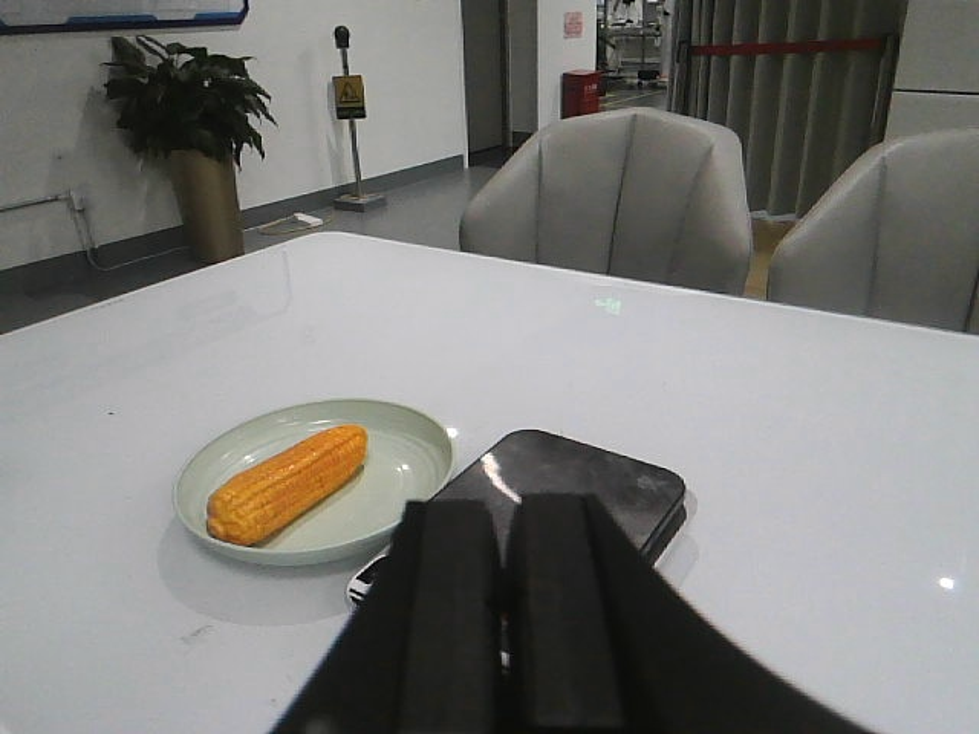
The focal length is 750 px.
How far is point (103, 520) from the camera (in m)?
0.541
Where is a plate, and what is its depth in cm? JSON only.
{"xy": [409, 450], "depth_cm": 59.1}
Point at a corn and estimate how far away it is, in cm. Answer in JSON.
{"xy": [263, 497], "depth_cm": 48.8}
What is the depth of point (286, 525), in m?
0.513
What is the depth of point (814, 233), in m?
1.042
